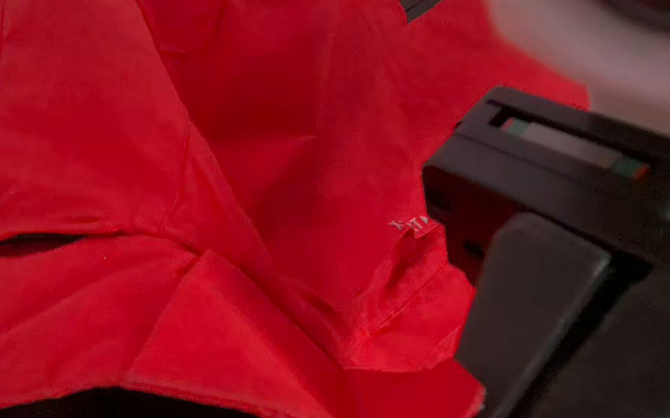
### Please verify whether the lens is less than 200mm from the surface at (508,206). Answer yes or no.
Yes

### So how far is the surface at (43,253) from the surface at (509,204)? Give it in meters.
~0.121m

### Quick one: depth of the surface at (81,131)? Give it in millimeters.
~175mm

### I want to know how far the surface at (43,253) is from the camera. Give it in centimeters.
~13.2cm

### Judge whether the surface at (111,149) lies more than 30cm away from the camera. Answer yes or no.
No

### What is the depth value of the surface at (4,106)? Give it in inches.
~7.1in

